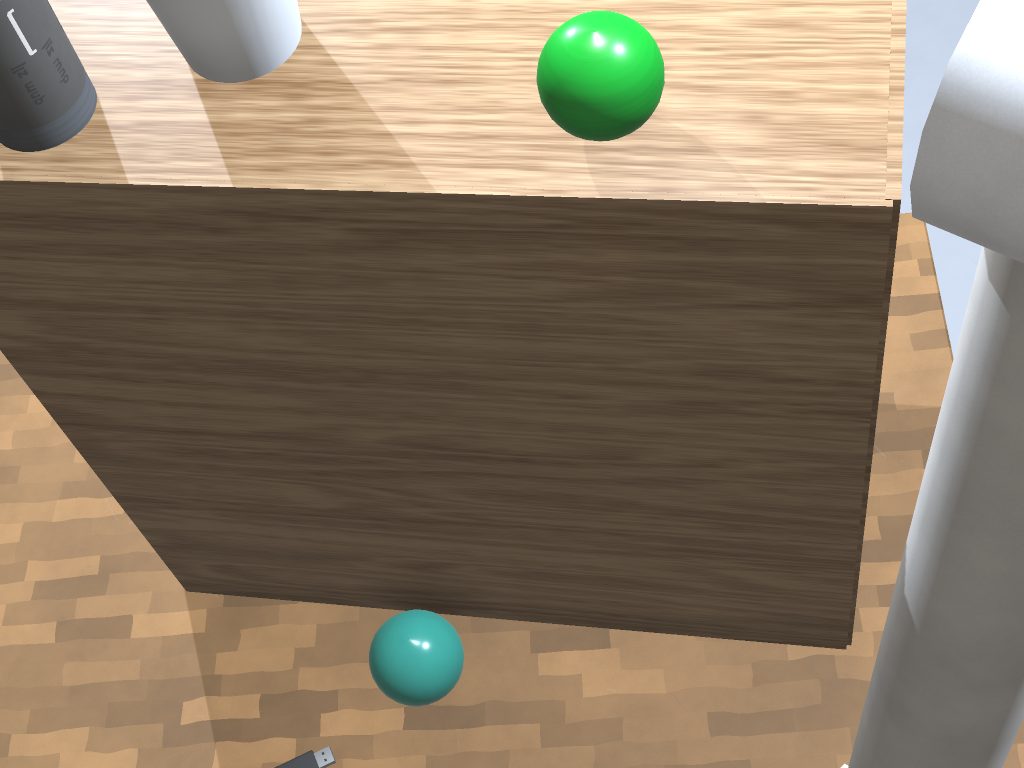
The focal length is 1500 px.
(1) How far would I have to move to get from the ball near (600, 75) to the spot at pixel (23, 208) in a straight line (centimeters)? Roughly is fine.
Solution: 30
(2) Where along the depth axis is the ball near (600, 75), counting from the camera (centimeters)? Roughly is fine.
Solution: 64
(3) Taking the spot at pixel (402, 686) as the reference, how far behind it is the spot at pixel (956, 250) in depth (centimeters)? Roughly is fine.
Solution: 131
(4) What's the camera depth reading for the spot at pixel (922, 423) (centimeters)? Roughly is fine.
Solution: 113
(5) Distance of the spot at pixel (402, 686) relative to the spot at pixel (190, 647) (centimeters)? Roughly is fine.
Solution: 19
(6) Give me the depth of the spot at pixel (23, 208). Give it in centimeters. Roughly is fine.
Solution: 74
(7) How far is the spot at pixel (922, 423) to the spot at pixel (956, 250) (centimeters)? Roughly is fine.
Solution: 129
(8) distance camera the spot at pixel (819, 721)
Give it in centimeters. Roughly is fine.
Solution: 102
